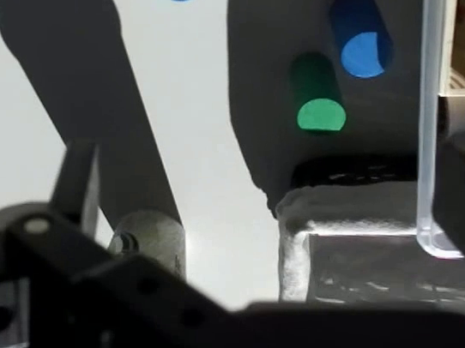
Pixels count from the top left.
Quick check: width of the green cylinder seen at (x=317, y=93)?
about 2.7 cm
Camera distance of the blue block seen at (x=362, y=39)?
about 34.8 cm
